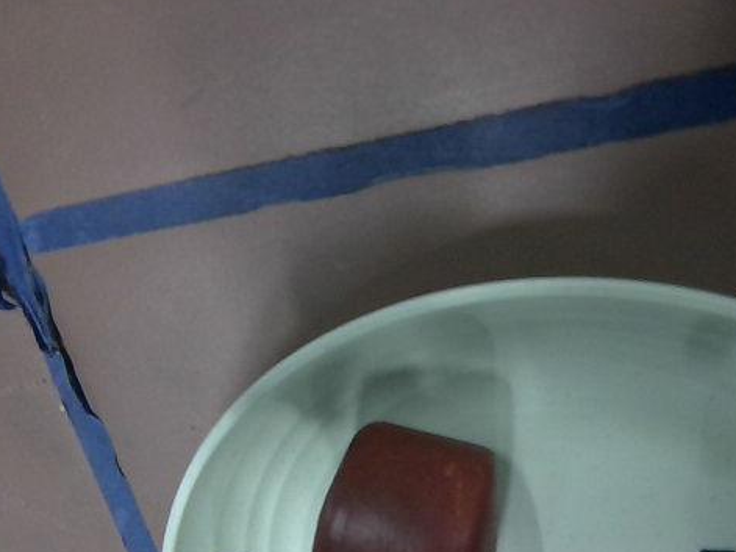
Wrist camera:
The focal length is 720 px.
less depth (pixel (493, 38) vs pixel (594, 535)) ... Pixel (493, 38)
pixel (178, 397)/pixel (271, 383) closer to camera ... Pixel (271, 383)
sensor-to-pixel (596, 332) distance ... 0.144 meters
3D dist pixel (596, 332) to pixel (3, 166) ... 0.141 meters
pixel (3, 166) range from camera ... 0.178 meters
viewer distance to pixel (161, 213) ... 0.172 meters
